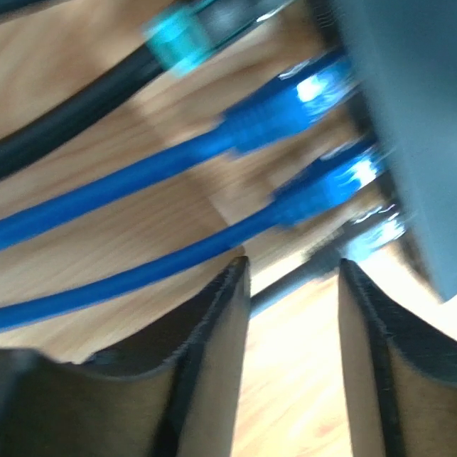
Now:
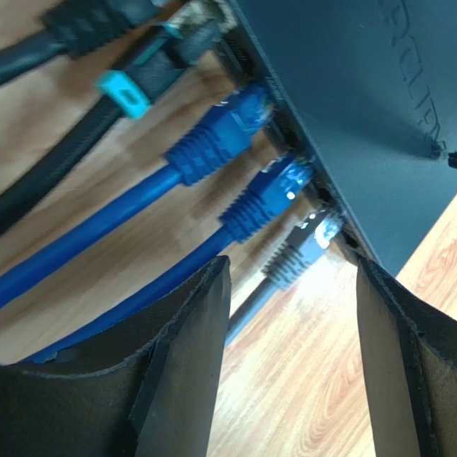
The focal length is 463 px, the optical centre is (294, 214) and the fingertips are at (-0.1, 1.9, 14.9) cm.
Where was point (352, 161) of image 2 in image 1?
[442, 153]
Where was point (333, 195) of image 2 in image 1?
[404, 194]
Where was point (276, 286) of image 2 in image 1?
[314, 278]
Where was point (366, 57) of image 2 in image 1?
out of view
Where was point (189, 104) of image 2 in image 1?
[254, 65]
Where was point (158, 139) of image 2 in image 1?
[213, 98]
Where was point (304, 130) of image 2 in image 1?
[387, 116]
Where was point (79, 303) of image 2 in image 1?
[100, 251]
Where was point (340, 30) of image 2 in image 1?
out of view
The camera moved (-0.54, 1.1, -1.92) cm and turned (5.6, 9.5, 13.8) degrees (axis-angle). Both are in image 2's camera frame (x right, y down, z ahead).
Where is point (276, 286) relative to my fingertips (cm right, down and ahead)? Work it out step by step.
Match in image 1: (314, 278)
Lens distortion: small
Corrected for the turn = (314, 278) rotated by (-5.6, -9.5, -13.8) degrees = (258, 327)
Disparity in y = 327 - 286 = 41 px
Pixels from centre = 327 - 214 = 113 px
Depth = (focal length × move down - pixels from centre × move ahead) / disparity = (463 × 1.1 - 113 × (-1.92)) / 41 = (509.3 - (-216.96)) / 41 = 726.26 / 41 = 17.7 cm
Right of the camera = (x - centre x) × depth / focal length = (276 - 294) × 17.7 / 463 = -0.7 cm
Down from the camera = (y - centre y) × depth / focal length = (286 - 214) × 17.7 / 463 = 2.8 cm
Offset = (right, down, depth) - fingertips = (-0.7, 2.8, 17.7) - (-0.1, 1.9, 14.9) = (-0.6, 0.9, 2.8) cm
If I closed now, would that point be between the fingertips? no
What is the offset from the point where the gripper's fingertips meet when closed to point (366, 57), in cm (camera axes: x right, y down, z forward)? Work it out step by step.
Match in image 1: out of view, so can't triangulate
Depth ≈ 14.4 cm
Right of the camera = (x - centre x) × depth / focal length = (366 - 294) × 14.4 / 463 = 2.2 cm
Down from the camera = (y - centre y) × depth / focal length = (57 - 214) × 14.4 / 463 = -4.9 cm
Offset = (right, down, depth) - fingertips = (2.2, -4.9, 14.4) - (-0.1, 1.9, 14.9) = (2.3, -6.8, -0.5) cm
If I closed now, would that point be between the fingertips? no
